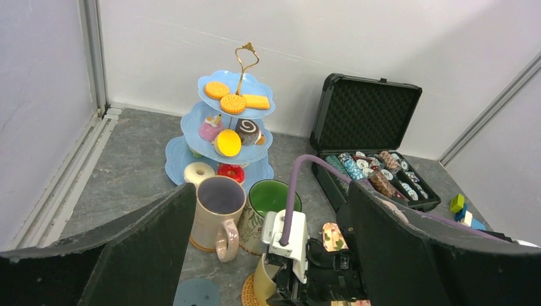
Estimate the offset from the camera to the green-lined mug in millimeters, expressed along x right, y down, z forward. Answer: (-14, 78, 535)
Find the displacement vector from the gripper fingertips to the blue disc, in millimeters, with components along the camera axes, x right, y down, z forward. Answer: (-127, 213, 311)
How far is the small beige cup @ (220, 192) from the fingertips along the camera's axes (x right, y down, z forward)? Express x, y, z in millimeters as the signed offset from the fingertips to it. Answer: (-94, 50, 338)
